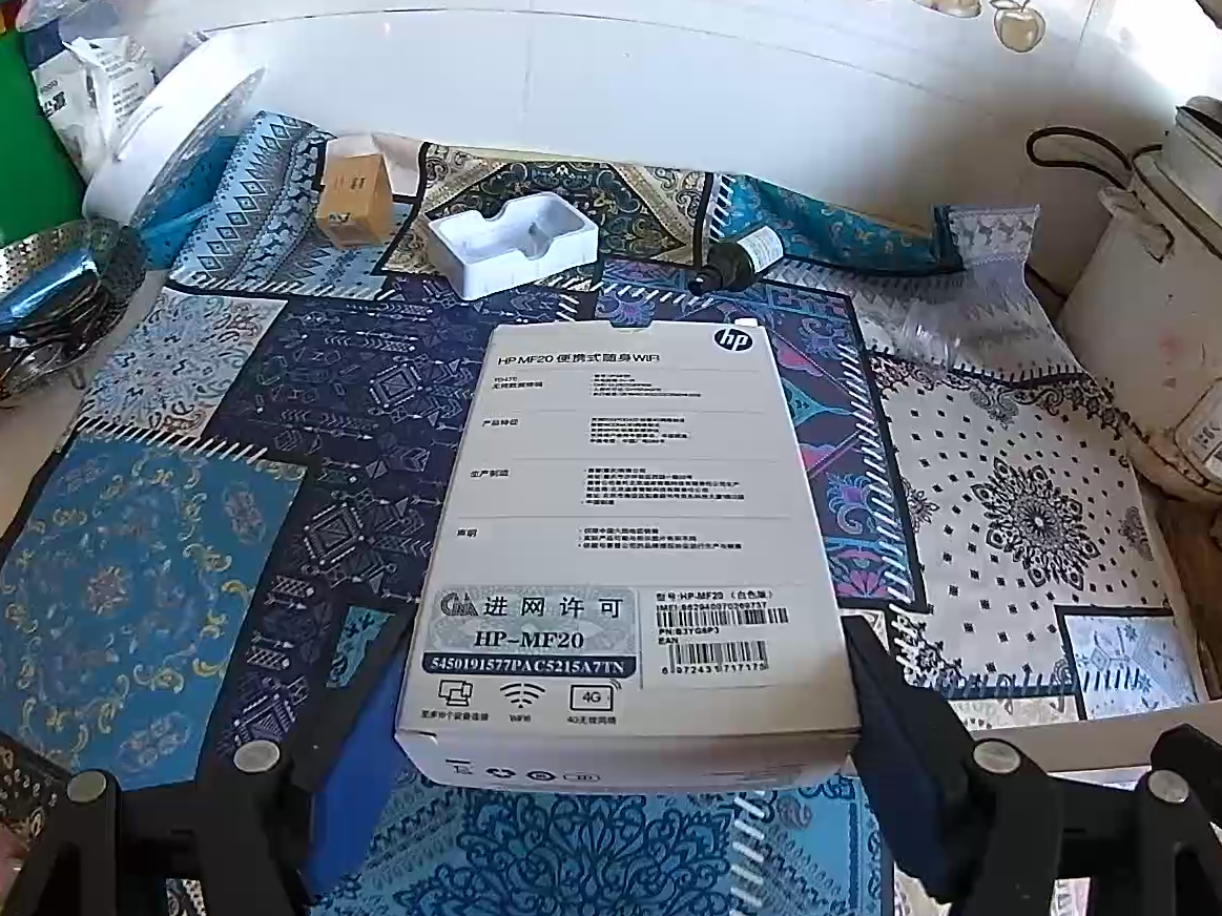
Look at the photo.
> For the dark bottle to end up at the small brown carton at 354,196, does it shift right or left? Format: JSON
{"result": "left"}
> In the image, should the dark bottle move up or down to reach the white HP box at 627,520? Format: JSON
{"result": "down"}
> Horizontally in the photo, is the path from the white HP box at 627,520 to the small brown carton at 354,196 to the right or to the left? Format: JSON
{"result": "left"}
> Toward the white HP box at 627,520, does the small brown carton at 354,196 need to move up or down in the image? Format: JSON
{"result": "down"}
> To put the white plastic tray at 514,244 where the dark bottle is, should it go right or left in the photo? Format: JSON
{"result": "right"}
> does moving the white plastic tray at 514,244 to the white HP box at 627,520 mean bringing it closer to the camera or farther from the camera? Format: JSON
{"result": "closer"}
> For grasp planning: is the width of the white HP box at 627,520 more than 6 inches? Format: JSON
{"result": false}
